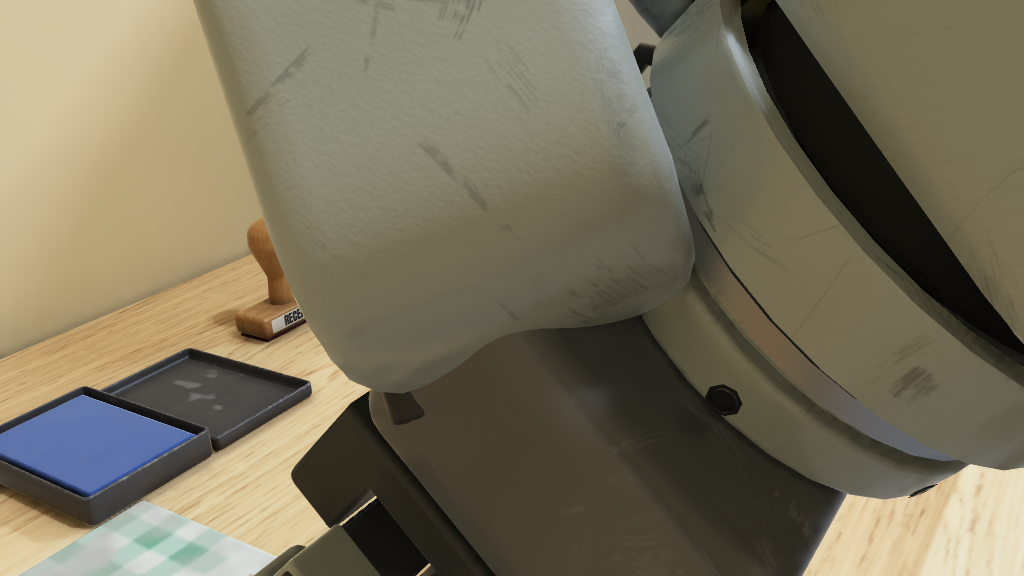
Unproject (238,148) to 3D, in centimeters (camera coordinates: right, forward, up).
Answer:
(-22.8, 79.5, 11.6)

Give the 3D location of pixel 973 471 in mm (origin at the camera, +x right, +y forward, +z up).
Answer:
(208, 431, -83)

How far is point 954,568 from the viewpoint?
371 millimetres

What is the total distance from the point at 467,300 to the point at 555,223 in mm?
12

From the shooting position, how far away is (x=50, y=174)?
2.173 ft

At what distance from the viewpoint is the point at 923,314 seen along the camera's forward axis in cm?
8.8

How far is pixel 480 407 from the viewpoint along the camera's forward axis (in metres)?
0.10

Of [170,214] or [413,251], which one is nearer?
[413,251]

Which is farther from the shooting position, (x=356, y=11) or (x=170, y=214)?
(x=170, y=214)

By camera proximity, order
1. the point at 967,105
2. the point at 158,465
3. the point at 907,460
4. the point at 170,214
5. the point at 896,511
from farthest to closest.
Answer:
the point at 170,214 → the point at 158,465 → the point at 896,511 → the point at 907,460 → the point at 967,105

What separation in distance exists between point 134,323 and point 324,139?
632 mm

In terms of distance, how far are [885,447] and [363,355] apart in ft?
0.19

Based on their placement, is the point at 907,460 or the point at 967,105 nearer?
the point at 967,105

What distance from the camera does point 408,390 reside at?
0.11 meters

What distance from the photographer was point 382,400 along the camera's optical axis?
11.4 cm

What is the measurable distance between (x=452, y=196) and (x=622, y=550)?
41 millimetres

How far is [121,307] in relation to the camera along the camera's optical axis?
2.378 feet

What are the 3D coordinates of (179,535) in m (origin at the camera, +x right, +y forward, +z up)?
(-0.114, 0.327, -0.085)

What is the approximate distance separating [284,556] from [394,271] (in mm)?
53

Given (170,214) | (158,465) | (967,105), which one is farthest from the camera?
(170,214)

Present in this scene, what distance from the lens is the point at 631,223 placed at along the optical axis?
9.2cm

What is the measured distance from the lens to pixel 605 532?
0.10 metres

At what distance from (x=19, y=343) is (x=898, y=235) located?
686 mm
